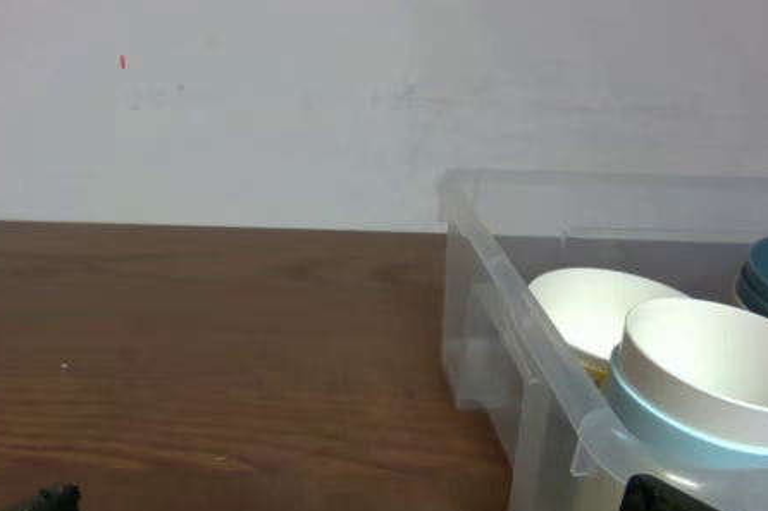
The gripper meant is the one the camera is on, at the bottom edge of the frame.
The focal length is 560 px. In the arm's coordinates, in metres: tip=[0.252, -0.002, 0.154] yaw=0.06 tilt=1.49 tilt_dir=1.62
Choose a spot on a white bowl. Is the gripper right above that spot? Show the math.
White bowl: at (736, 375)
Where the gripper would land: below the picture
Error right in the picture ~ 0.166 m
Error up in the picture ~ 0.116 m
Picture right, in the arm's axes = (cos(yaw), sin(yaw)) = (cos(0.06), sin(0.06)) = (0.998, 0.060)
Picture up, in the arm's axes = (-sin(yaw), cos(yaw)) = (-0.060, 0.998)
Move = error right * picture right + error up * picture up = 0.166 * (0.998, 0.060) + 0.116 * (-0.060, 0.998) = (0.159, 0.126) m
New position = tip + move = (0.252, -0.002) + (0.159, 0.126) = (0.411, 0.124) m
Distance to move = sqrt(0.159**2 + 0.126**2) = 0.203 m
Lined up (within 0.02 m)? 0.203 >= 0.02, so no
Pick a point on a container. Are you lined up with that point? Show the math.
Container: at (536, 222)
Where the gripper would land: below the picture
Error right in the picture ~ 0.142 m
Error up in the picture ~ 0.304 m
Picture right, in the arm's axes = (cos(yaw), sin(yaw)) = (cos(0.06), sin(0.06)) = (0.998, 0.060)
Picture up, in the arm's axes = (-sin(yaw), cos(yaw)) = (-0.060, 0.998)
Move = error right * picture right + error up * picture up = 0.142 * (0.998, 0.060) + 0.304 * (-0.060, 0.998) = (0.123, 0.312) m
New position = tip + move = (0.252, -0.002) + (0.123, 0.312) = (0.375, 0.310) m
Distance to move = sqrt(0.123**2 + 0.312**2) = 0.335 m
Lined up (within 0.02 m)? 0.335 >= 0.02, so no
